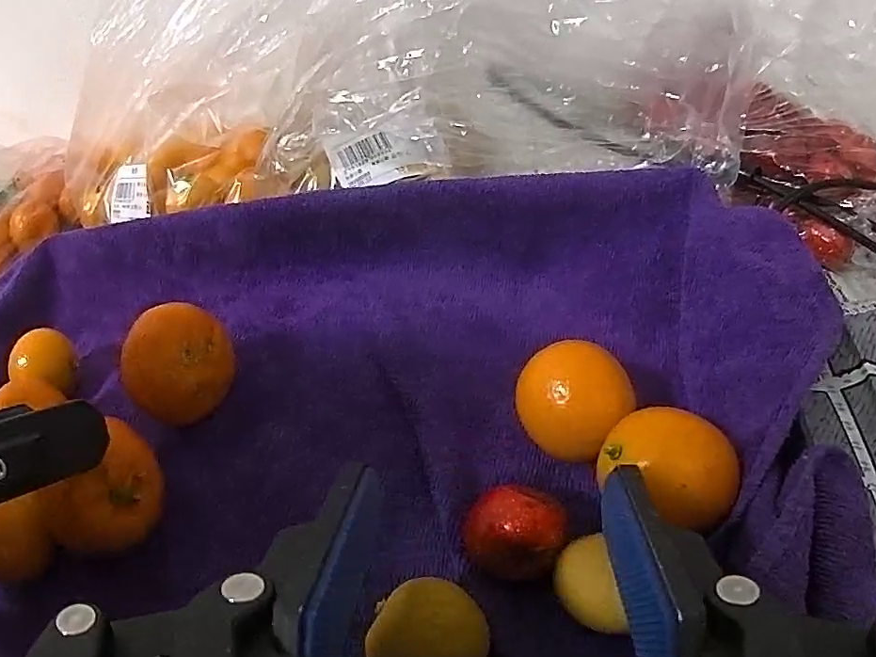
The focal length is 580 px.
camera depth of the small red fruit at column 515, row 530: 13 cm
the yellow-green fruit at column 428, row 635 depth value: 11 cm
